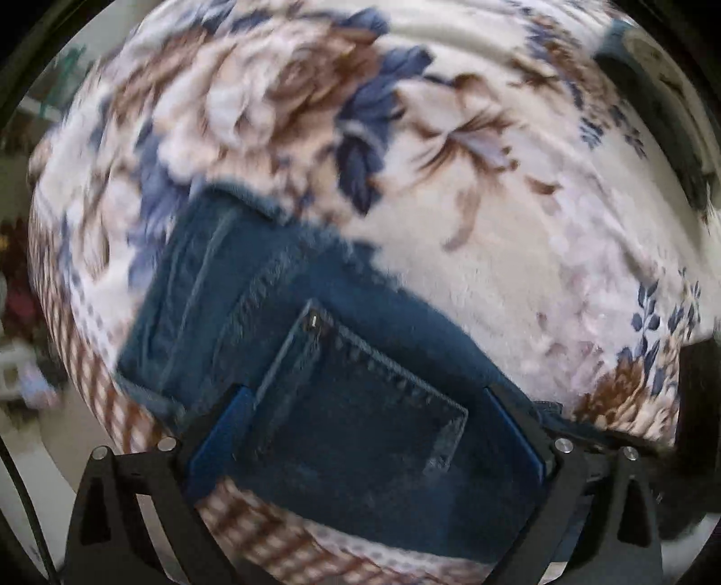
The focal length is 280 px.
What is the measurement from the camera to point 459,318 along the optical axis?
6.32 inches

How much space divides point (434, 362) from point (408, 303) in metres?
0.03

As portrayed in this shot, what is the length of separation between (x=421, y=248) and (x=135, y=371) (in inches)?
7.48

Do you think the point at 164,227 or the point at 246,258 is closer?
the point at 246,258

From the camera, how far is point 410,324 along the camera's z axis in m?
0.12

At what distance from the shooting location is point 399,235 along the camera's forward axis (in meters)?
0.16

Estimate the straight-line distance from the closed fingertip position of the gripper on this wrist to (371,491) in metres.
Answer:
0.07

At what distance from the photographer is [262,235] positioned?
119 mm

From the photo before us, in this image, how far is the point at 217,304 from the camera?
118mm

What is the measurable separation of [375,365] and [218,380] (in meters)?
0.08

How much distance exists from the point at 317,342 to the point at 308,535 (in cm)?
19.2

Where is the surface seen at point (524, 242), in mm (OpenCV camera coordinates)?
(106, -42, 156)

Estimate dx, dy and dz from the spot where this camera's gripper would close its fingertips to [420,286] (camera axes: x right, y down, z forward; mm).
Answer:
(34, -46, 29)

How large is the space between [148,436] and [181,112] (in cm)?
28.1

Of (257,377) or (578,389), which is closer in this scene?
(257,377)

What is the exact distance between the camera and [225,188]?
122 millimetres

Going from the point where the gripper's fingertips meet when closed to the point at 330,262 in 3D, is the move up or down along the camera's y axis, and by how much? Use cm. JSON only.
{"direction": "up", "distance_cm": 5.5}

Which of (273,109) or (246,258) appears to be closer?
(246,258)

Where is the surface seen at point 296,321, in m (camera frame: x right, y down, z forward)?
(-0.028, 0.006, 0.114)

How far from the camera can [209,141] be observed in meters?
0.16

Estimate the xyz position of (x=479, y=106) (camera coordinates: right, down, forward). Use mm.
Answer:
(84, -144, 148)

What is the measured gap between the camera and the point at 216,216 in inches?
4.65

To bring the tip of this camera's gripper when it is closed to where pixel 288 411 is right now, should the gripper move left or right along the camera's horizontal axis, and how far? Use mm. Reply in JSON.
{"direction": "left", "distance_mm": 36}

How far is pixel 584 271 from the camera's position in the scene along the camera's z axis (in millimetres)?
157

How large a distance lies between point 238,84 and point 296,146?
8.9 centimetres
